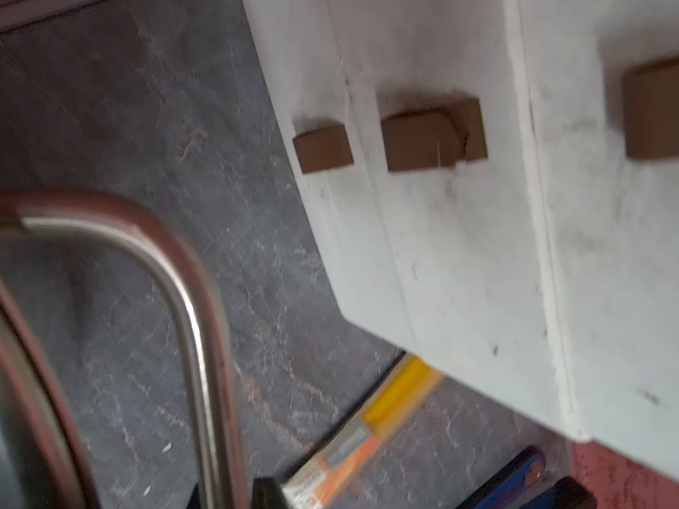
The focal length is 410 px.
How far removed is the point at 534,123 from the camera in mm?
146

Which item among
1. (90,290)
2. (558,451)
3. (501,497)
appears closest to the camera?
(90,290)

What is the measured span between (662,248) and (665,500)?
19.75 inches

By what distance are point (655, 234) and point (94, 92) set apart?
231 mm

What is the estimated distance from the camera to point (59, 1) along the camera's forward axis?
0.183m

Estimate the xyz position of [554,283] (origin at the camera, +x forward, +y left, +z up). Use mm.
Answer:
(169, -72, -10)

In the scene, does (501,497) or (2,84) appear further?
(501,497)

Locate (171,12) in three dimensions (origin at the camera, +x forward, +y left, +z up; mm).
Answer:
(214, 92, 124)

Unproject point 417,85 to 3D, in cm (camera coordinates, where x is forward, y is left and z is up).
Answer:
(16.9, -2.6, 5.9)

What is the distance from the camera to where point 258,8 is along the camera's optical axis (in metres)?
0.224

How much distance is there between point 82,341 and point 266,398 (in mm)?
131

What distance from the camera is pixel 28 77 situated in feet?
0.576

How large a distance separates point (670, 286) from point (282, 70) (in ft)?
0.601

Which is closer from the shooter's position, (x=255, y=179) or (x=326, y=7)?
(x=326, y=7)

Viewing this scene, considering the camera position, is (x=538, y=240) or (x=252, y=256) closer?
(x=538, y=240)

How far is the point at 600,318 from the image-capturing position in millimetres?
164

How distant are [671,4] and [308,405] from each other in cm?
26.8

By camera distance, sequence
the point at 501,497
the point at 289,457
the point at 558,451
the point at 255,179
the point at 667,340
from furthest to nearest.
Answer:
the point at 558,451 → the point at 501,497 → the point at 289,457 → the point at 255,179 → the point at 667,340

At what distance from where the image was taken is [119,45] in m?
0.199

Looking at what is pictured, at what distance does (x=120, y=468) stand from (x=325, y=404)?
5.95 inches

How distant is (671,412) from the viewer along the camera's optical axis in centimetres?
16.3

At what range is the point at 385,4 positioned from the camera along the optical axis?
0.536 feet

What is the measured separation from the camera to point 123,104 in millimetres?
205
